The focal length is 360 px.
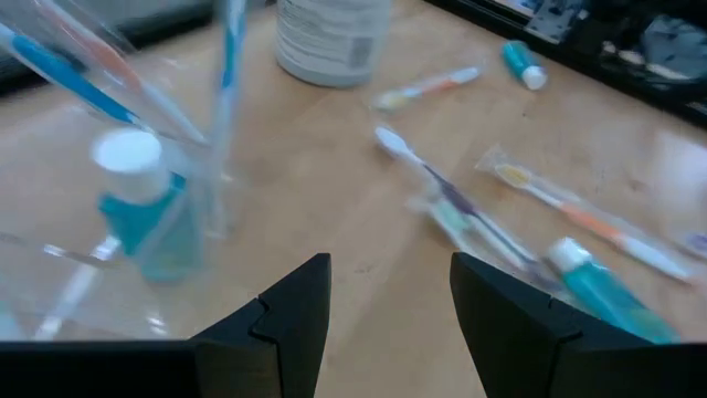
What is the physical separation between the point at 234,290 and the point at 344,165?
0.434 feet

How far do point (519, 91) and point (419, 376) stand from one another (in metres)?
0.376

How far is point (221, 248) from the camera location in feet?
0.732

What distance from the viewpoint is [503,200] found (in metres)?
0.304

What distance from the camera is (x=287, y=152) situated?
0.950ft

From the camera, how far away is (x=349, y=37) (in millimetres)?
317

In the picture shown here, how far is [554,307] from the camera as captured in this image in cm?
7.0

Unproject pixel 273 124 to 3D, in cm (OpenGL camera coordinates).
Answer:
(-7.1, 6.7, -30.7)

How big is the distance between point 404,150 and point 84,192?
23.2 centimetres

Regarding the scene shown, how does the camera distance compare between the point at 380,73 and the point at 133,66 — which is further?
the point at 380,73

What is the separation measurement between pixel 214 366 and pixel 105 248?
21.4 cm

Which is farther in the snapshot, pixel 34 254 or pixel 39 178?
pixel 39 178

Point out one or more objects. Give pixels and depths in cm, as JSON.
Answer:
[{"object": "teal tube", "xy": [141, 216], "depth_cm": 15.2}]

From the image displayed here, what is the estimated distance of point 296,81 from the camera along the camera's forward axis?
0.354 meters

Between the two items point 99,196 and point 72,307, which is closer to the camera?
point 72,307

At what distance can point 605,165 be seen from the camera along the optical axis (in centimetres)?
37.2

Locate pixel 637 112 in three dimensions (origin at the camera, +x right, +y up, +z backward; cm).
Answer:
(37.4, 12.0, -47.0)

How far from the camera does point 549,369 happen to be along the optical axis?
0.060 m
